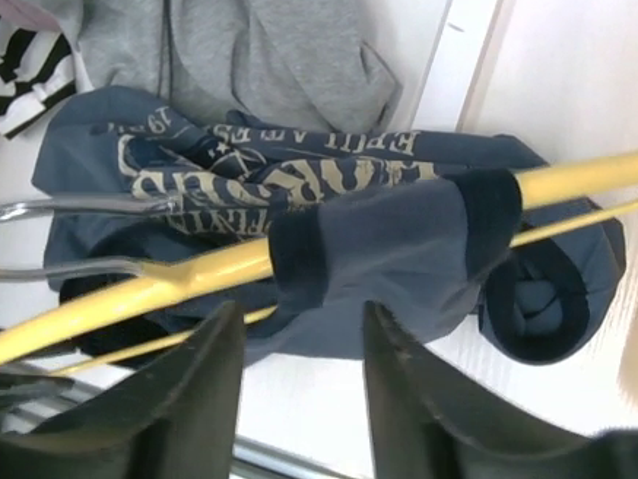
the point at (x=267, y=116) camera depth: 15.7 in
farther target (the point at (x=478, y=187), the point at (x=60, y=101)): the point at (x=60, y=101)
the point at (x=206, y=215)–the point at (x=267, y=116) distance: 3.2 in
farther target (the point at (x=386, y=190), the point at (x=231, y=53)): the point at (x=231, y=53)
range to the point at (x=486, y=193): 6.7 in
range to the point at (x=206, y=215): 15.5 in
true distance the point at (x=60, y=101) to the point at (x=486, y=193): 16.5 in
